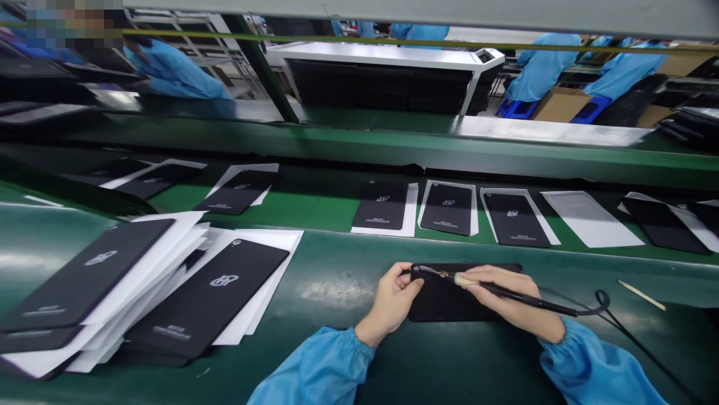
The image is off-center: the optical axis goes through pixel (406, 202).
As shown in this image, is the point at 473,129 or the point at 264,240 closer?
the point at 264,240

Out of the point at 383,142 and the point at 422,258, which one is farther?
the point at 383,142

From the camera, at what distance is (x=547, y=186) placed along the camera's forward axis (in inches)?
23.58

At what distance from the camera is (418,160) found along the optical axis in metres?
0.635

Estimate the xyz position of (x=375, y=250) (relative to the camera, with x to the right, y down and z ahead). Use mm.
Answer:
(-68, 141, 397)

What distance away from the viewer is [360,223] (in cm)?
44.9

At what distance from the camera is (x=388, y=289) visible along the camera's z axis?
0.292 metres

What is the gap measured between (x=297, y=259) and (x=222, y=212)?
0.291m

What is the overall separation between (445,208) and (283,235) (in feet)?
1.330

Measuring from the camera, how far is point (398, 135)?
77.7cm

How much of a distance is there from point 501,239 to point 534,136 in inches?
28.76

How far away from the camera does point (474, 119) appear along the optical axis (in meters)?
1.031

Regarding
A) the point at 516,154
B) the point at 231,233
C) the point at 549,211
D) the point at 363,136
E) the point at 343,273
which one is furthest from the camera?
the point at 363,136

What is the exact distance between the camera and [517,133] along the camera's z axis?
2.758 feet

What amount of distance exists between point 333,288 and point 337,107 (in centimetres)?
116.4

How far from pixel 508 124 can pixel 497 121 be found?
2.84 inches

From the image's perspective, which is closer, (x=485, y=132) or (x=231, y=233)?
(x=231, y=233)

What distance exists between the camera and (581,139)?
2.699 feet

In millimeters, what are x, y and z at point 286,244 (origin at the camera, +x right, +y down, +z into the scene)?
(-263, 123, 392)

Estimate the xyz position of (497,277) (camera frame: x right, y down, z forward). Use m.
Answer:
(0.125, 0.135, 0.244)

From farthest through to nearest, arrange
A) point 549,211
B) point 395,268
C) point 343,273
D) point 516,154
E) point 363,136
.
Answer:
point 363,136 → point 516,154 → point 549,211 → point 343,273 → point 395,268

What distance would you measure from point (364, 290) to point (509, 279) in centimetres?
25.7

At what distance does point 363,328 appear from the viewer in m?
0.255
